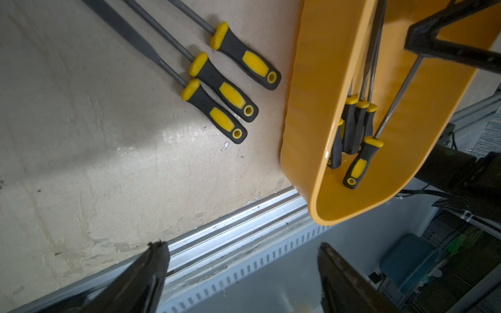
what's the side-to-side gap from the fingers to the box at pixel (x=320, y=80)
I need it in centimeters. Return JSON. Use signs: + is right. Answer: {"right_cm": 5.1}
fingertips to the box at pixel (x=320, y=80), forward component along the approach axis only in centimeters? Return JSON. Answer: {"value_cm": 6.2}
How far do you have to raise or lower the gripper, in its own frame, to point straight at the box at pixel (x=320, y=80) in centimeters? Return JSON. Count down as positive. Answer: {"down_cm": -7.5}
